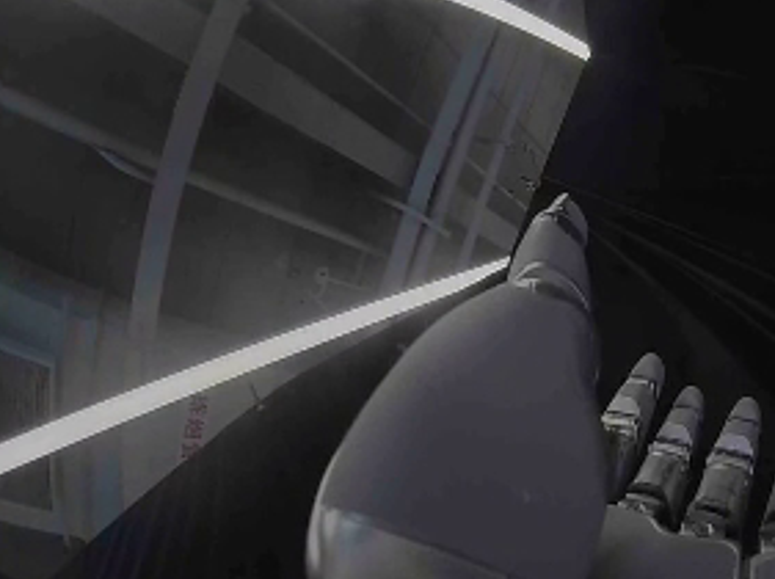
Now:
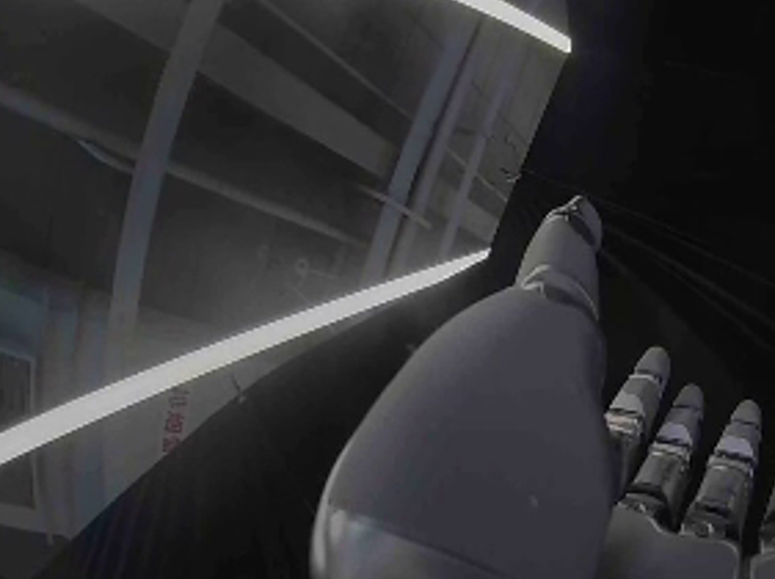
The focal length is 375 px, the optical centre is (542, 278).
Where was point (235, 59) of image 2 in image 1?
[254, 70]
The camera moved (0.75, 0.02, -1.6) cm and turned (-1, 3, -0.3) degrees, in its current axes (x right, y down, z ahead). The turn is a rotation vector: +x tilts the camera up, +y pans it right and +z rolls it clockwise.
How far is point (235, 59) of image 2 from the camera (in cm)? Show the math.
Match in image 1: (254, 70)
Lens distortion: too large to triangulate
Estimated depth ≈ 164.6 cm
